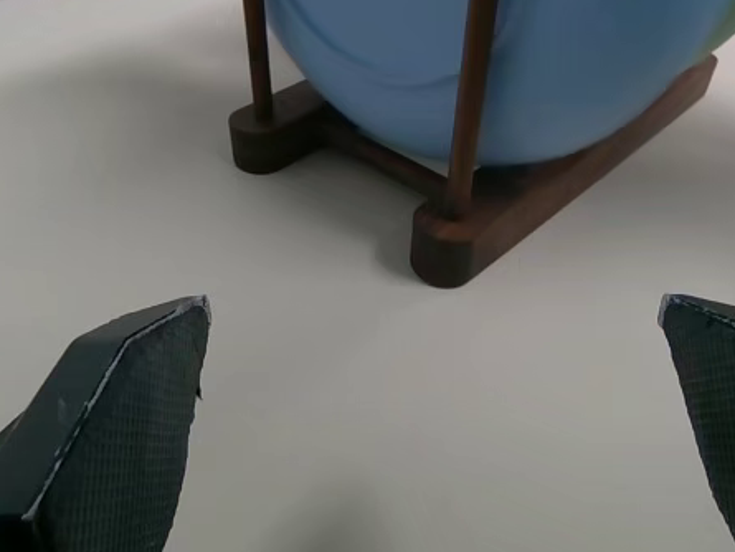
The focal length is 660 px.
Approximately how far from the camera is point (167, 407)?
0.280 feet

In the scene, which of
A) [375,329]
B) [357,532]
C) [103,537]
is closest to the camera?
[103,537]

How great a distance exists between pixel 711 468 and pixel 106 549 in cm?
7.8

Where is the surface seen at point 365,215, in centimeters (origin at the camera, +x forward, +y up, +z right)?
(24.2, 2.2, -0.1)

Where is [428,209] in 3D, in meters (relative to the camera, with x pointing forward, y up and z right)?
(0.216, 0.022, 0.020)

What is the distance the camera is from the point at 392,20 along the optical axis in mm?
199

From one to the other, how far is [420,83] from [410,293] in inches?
2.63

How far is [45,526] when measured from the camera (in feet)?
0.188

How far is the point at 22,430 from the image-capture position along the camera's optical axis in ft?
0.210

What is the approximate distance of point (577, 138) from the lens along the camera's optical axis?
20.6 centimetres

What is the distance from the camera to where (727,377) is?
0.276 feet

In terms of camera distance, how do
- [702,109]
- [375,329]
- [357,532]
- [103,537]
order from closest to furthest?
1. [103,537]
2. [357,532]
3. [375,329]
4. [702,109]

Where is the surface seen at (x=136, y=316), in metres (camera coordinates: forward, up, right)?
(0.089, -0.006, -0.032)

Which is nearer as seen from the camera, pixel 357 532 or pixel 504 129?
pixel 357 532

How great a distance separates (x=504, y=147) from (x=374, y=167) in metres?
0.066

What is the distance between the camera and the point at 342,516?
0.489ft

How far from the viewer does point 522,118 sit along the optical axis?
19.4 centimetres

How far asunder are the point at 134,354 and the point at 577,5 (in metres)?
0.140

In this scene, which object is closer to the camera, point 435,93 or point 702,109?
point 435,93

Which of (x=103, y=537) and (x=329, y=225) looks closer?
(x=103, y=537)

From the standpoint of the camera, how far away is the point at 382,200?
25.0 cm

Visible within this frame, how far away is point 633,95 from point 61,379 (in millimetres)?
174

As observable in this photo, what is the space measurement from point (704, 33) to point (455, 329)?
10.9cm
